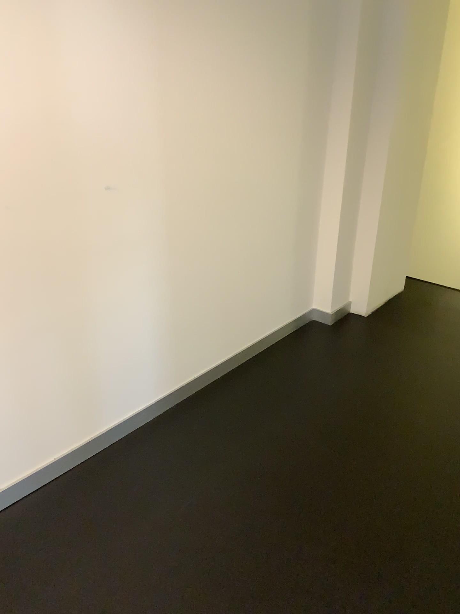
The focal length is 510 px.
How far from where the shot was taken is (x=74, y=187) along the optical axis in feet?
5.67

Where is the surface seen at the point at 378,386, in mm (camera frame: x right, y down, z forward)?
(752, 412, 2602)

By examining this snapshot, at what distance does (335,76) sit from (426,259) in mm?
2213

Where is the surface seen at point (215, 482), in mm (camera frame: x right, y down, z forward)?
(-60, 687, 1986)

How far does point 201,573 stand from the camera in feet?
5.32

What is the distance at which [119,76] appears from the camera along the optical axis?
1.74m

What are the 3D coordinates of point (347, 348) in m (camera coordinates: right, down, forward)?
(0.68, 0.25, 2.96)

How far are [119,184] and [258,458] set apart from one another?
4.00 feet

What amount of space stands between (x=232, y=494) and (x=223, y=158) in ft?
4.58

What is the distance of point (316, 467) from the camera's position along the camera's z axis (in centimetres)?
207

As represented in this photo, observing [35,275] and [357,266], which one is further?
[357,266]

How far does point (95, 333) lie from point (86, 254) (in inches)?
12.7

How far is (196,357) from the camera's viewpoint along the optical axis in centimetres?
250

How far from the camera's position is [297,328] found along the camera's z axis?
10.4 feet

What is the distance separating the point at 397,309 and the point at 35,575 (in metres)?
2.70

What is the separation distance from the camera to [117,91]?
1.75 m

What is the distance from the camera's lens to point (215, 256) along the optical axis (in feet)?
7.88

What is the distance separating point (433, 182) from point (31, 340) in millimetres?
3345

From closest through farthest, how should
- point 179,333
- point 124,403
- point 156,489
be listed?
point 156,489
point 124,403
point 179,333

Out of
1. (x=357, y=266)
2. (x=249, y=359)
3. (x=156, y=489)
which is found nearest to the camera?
(x=156, y=489)

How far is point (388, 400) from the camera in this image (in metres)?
2.49

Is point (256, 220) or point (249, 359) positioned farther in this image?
point (249, 359)
